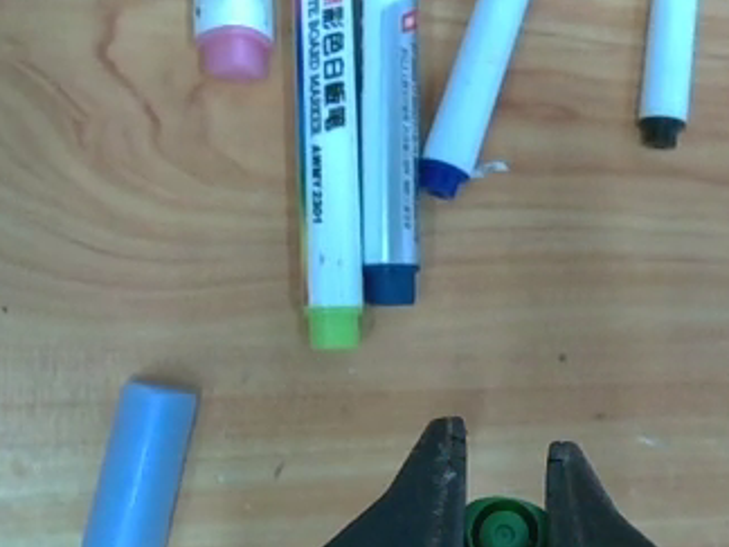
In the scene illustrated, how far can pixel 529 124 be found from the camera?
17.8 centimetres

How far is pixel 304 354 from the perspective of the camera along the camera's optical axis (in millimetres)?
166

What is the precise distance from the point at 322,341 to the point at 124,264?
36 mm

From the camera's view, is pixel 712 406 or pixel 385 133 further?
pixel 712 406

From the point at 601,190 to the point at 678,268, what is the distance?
24 millimetres

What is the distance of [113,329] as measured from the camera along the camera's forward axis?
0.526 ft

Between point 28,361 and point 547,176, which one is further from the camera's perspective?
point 547,176

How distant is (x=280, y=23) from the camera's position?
0.17m

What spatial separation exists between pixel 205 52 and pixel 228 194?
0.080 ft

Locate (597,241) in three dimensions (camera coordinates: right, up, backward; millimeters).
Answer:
(48, 7, -179)

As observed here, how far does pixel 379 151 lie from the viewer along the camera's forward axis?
161mm

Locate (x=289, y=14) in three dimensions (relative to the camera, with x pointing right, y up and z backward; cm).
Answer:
(-1.3, 4.7, -17.0)

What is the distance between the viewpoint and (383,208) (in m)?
0.16

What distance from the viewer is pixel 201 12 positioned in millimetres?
160

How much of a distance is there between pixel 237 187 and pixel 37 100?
3.5 centimetres

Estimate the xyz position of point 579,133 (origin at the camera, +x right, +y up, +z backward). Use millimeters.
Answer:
(44, 29, -180)

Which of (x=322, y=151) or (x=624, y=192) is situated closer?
(x=322, y=151)

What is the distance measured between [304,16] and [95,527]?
0.308ft

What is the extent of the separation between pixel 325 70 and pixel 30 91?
1.92 inches

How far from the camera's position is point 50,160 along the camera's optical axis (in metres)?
0.16

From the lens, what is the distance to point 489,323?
174 mm
